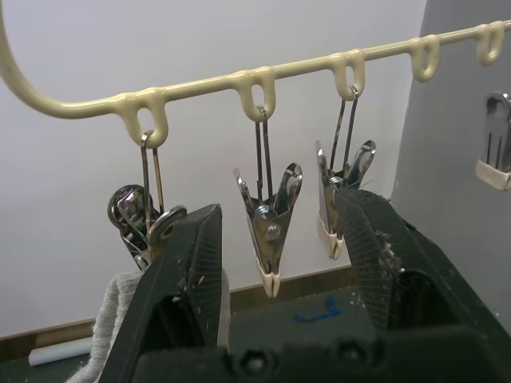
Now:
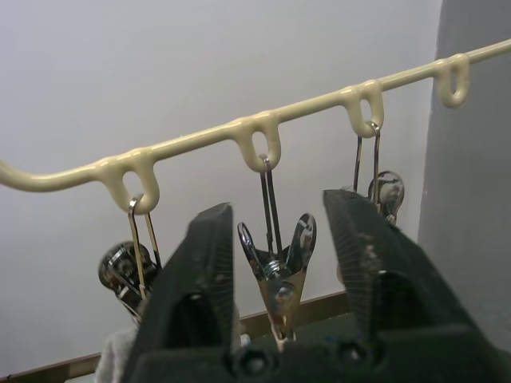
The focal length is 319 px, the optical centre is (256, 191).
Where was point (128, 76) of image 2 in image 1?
[110, 41]
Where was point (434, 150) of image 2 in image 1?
[408, 140]
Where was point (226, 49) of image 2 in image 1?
[213, 22]
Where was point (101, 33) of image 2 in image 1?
out of view
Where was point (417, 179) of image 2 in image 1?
[390, 167]
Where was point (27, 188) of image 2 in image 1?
moved
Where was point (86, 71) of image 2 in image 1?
[65, 32]
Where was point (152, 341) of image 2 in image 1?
on the gripper
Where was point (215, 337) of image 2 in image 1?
on the gripper
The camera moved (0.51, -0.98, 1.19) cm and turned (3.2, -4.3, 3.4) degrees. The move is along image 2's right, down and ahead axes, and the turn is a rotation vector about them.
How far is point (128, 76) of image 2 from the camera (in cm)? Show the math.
Match in image 1: (110, 41)
Lens distortion: small
Corrected for the turn = (110, 41) rotated by (-3.2, 4.3, -3.4) degrees = (133, 74)
Parallax in x = 133 − 128 = 5 px, too small to triangulate
Depth by eye ≈ 65.1 cm
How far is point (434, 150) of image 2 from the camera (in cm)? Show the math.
Match in image 1: (408, 140)
Lens distortion: small
Corrected for the turn = (408, 140) rotated by (-3.2, 4.3, -3.4) degrees = (434, 147)
Parallax in y = 147 − 150 = -3 px, too small to triangulate
Depth by eye ≈ 78.6 cm
